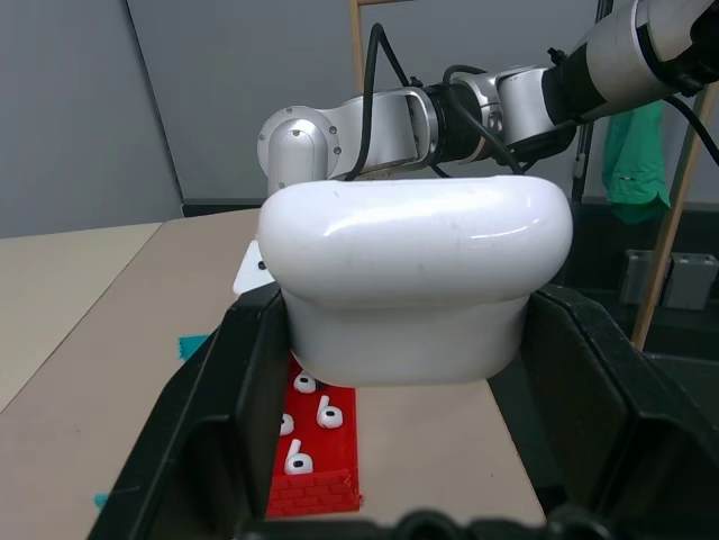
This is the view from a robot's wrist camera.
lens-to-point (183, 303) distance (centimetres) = 45.4
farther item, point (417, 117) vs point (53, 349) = point (53, 349)
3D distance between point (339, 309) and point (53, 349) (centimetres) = 43.0
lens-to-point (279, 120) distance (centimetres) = 30.6
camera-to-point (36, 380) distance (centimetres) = 36.8
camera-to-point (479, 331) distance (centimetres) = 8.7
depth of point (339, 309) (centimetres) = 8.4
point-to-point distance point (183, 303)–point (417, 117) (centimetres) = 29.7
